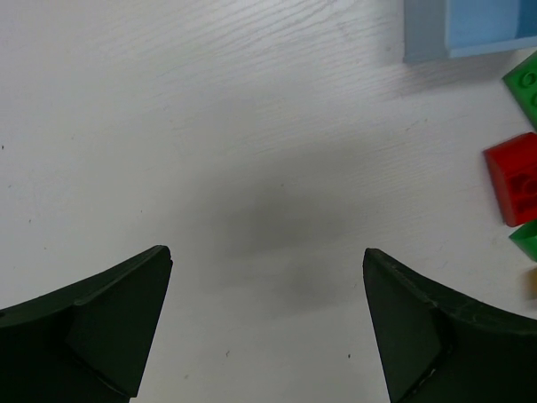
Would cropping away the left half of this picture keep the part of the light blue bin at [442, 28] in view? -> Yes
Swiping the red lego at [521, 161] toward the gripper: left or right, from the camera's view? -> Left
